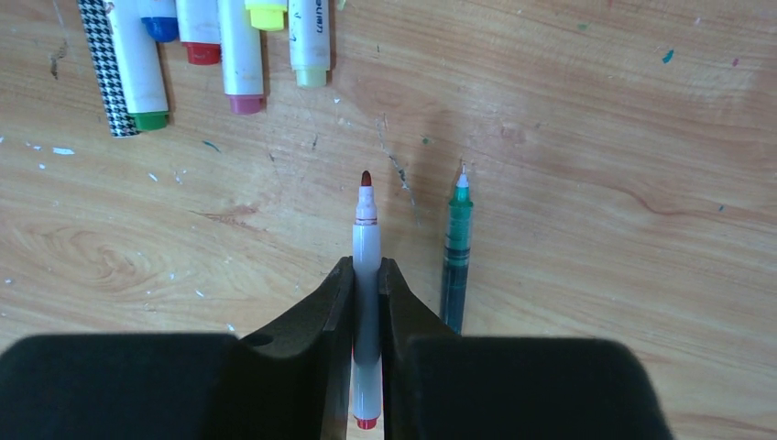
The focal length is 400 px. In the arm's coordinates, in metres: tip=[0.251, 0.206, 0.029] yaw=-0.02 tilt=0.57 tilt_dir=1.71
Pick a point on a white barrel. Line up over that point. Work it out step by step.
White barrel: pixel (300, 23)
Spot straight below the gripper: (373, 256)
Error right in the picture ≈ -0.021 m
Error up in the picture ≈ 0.085 m
Picture right, in the arm's axes = (cos(yaw), sin(yaw)) = (cos(-0.02), sin(-0.02)) = (1.000, -0.020)
Picture up, in the arm's axes = (-sin(yaw), cos(yaw)) = (0.020, 1.000)
Move = error right × picture right + error up × picture up = -0.021 × (1.000, -0.020) + 0.085 × (0.020, 1.000) = (-0.019, 0.085) m
New position = tip + move = (0.251, 0.206) + (-0.019, 0.085) = (0.232, 0.291) m
Distance to move = √((-0.019)² + 0.085²) = 0.087 m
Lined up before moving (within 0.02 m)? 0.087 ≥ 0.02, so no
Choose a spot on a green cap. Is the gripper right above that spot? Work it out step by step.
Green cap: pixel (152, 119)
Spot straight below the gripper: (373, 256)
Error right in the picture ≈ -0.081 m
Error up in the picture ≈ 0.054 m
Picture right, in the arm's axes = (cos(yaw), sin(yaw)) = (cos(-0.02), sin(-0.02)) = (1.000, -0.020)
Picture up, in the arm's axes = (-sin(yaw), cos(yaw)) = (0.020, 1.000)
Move = error right × picture right + error up × picture up = -0.081 × (1.000, -0.020) + 0.054 × (0.020, 1.000) = (-0.080, 0.056) m
New position = tip + move = (0.251, 0.206) + (-0.080, 0.056) = (0.171, 0.262) m
Distance to move = √((-0.080)² + 0.056²) = 0.098 m
Lined up (within 0.02 m)? 0.098 ≥ 0.02, so no
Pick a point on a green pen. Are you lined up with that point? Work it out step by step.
Green pen: pixel (460, 205)
Spot straight below the gripper: (373, 256)
Error right in the picture ≈ 0.033 m
Error up in the picture ≈ 0.025 m
Picture right, in the arm's axes = (cos(yaw), sin(yaw)) = (cos(-0.02), sin(-0.02)) = (1.000, -0.020)
Picture up, in the arm's axes = (-sin(yaw), cos(yaw)) = (0.020, 1.000)
Move = error right × picture right + error up × picture up = 0.033 × (1.000, -0.020) + 0.025 × (0.020, 1.000) = (0.034, 0.024) m
New position = tip + move = (0.251, 0.206) + (0.034, 0.024) = (0.285, 0.230) m
Distance to move = √(0.034² + 0.024²) = 0.042 m
Lined up (within 0.02 m)? 0.042 ≥ 0.02, so no
